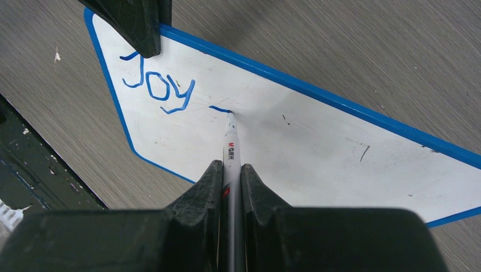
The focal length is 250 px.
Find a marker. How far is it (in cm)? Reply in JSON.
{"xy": [231, 238], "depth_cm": 9.7}
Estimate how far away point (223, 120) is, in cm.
19.5
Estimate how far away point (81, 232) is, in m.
0.033
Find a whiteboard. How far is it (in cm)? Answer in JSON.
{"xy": [334, 156], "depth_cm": 17.7}
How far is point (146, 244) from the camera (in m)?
0.033
